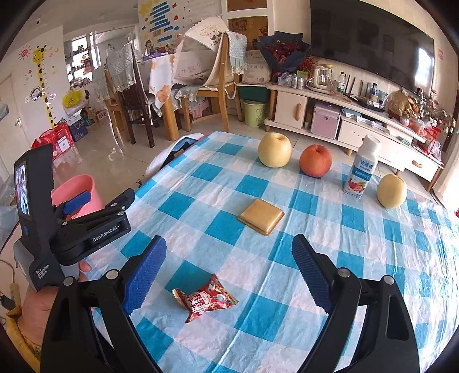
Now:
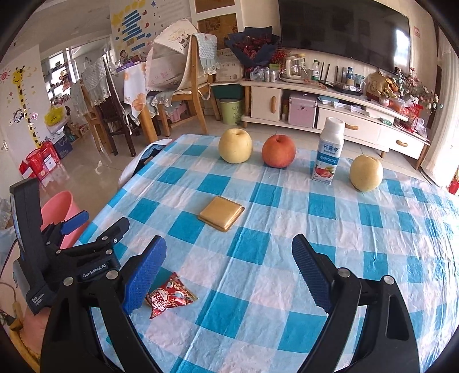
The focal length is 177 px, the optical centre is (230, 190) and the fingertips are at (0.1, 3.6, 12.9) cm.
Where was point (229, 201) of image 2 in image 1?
[270, 205]
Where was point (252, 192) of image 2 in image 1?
[290, 198]
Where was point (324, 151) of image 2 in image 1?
[360, 167]
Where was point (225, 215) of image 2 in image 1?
[266, 219]
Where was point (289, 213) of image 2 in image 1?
[325, 223]
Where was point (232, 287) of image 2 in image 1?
[273, 291]
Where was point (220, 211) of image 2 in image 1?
[261, 214]
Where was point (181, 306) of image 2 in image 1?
[220, 309]
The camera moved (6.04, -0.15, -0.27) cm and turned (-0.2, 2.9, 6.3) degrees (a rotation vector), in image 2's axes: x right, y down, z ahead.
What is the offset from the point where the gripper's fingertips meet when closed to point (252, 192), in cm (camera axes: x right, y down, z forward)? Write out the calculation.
In image 1: (290, 198)
Lens distortion: too large to triangulate
Depth ≈ 34.1 cm
Right of the camera = (x − centre x) × depth / focal length = (252 − 230) × 34.1 / 177 = 4.2 cm
Down from the camera = (y − centre y) × depth / focal length = (192 − 190) × 34.1 / 177 = 0.4 cm
From the fingertips = (right, down, depth) − fingertips = (4.2, 0.4, 34.1) − (0.1, 3.6, 12.9) = (4.1, -3.2, 21.2) cm
Between the fingers? no
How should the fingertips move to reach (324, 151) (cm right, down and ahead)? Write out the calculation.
In image 1: (360, 167)
Lens distortion: too large to triangulate
Depth ≈ 29.8 cm
Right of the camera ≈ 17.7 cm
Down from the camera ≈ -7.3 cm
From the fingertips = (right, down, depth) − fingertips = (17.7, -7.3, 29.8) − (0.1, 3.6, 12.9) = (17.6, -10.9, 16.9) cm
Between the fingers? no
